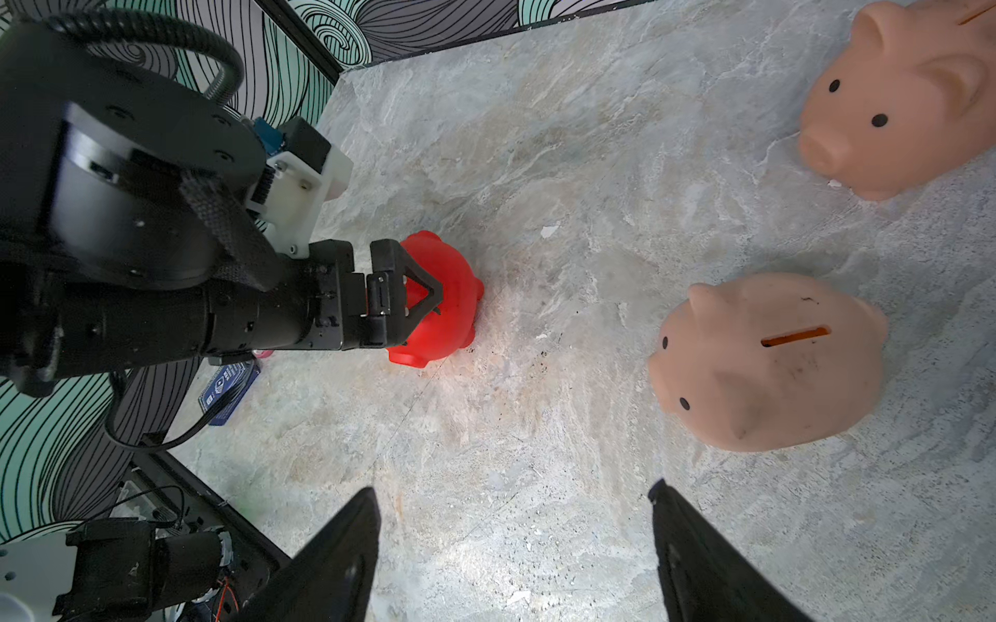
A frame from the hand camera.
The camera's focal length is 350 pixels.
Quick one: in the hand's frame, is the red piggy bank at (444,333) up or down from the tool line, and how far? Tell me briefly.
Go 8.0 centimeters down.
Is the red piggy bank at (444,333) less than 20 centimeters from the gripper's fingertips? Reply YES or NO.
NO
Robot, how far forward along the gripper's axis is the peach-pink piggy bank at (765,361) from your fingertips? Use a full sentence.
The gripper's remaining advance to be level with the peach-pink piggy bank at (765,361) is 9.5 centimeters.
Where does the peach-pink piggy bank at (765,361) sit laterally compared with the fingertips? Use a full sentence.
The lateral move that lines the hand up with the peach-pink piggy bank at (765,361) is 13.8 centimeters to the right.
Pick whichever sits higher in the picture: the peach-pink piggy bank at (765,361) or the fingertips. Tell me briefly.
In the picture, the peach-pink piggy bank at (765,361) appears higher than the fingertips.
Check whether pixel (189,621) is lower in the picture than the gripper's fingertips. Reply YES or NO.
YES.
